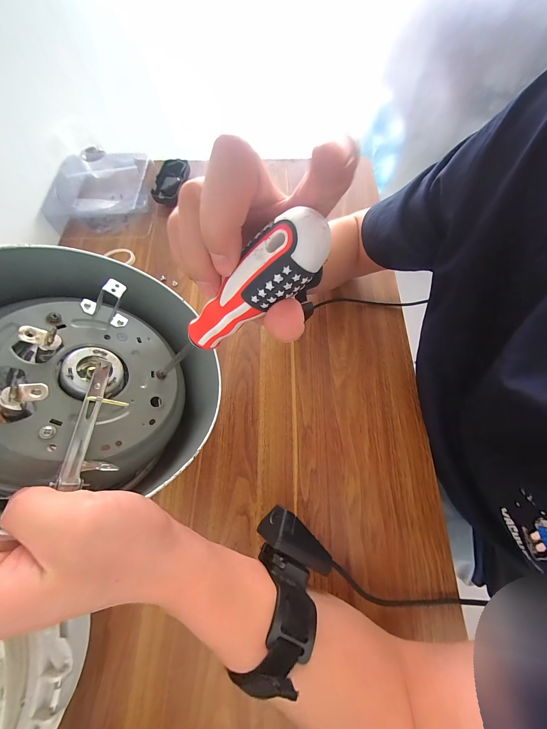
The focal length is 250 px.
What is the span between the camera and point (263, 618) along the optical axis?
170mm

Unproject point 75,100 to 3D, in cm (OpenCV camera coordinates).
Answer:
(-38.1, -51.0, 49.1)

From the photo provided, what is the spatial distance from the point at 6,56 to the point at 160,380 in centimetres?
64.6

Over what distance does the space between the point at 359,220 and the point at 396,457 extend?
0.322 m

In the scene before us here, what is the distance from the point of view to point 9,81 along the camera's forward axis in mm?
450

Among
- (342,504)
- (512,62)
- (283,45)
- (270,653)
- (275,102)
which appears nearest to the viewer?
(270,653)

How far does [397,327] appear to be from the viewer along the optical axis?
39.5 centimetres

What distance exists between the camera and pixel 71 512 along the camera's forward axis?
12.7 cm

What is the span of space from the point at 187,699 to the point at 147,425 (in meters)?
0.296

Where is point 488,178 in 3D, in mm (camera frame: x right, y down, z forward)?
(171, -148, 203)

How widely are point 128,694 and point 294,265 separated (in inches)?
17.62

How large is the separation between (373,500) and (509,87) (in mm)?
1580

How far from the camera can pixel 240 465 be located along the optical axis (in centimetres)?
32.9

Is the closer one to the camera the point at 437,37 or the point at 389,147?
the point at 437,37

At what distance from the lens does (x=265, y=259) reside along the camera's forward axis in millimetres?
120

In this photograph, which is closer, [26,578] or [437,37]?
[26,578]

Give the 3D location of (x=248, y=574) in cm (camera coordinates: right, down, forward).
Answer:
(-1.8, 15.3, 18.6)

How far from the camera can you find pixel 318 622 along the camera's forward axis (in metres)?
0.194

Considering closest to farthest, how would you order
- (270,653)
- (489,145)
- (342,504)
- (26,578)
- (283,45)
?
(26,578), (270,653), (489,145), (342,504), (283,45)

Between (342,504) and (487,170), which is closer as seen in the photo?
(487,170)

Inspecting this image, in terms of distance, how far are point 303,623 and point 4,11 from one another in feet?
2.722

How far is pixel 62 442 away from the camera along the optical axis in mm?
176

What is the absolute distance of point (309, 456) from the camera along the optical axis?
333 millimetres
